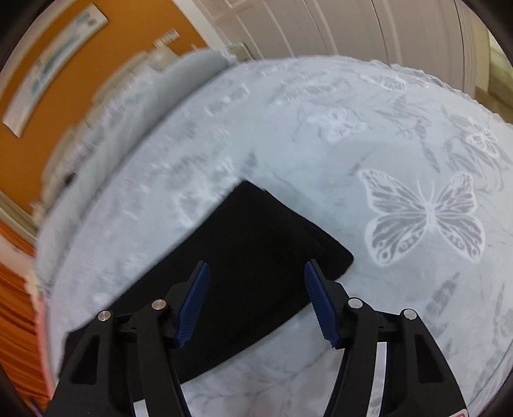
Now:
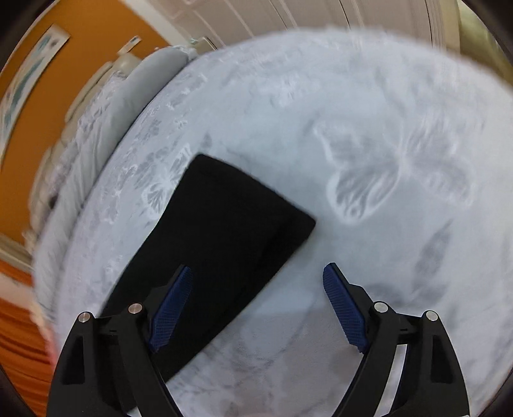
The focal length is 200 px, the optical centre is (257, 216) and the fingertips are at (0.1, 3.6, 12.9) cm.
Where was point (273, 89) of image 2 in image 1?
[321, 120]
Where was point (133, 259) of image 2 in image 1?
[160, 263]
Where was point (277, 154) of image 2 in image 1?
[323, 191]
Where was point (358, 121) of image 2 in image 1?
[398, 171]
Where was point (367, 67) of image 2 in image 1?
[409, 113]
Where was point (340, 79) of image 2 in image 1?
[385, 122]
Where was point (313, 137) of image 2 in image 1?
[358, 180]
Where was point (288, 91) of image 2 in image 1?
[335, 126]
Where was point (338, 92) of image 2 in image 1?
[382, 137]
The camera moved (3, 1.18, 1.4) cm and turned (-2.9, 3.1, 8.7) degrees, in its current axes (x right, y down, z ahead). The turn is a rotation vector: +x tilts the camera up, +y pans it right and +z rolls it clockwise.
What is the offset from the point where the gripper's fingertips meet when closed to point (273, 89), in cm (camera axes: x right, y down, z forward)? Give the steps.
Match in image 1: (321, 120)
Lens distortion: too large to triangulate
Depth ≈ 21.2 cm
Right of the camera ≈ 2.0 cm
Down from the camera ≈ -15.8 cm
From the fingertips = (right, down, depth) − fingertips = (2.0, -15.8, 21.2) − (0.1, 3.6, 12.9) = (1.9, -19.4, 8.3) cm
Is that point where the fingertips would close? no
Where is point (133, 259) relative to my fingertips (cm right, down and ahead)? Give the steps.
Match in image 1: (160, 263)
Lens distortion: too large to triangulate
Depth ≈ 21.6 cm
Right of the camera ≈ -15.9 cm
Down from the camera ≈ 5.5 cm
From the fingertips = (right, down, depth) − fingertips = (-15.9, 5.5, 21.6) − (0.1, 3.6, 12.9) = (-16.0, 1.9, 8.7) cm
Is that point where the fingertips would close? no
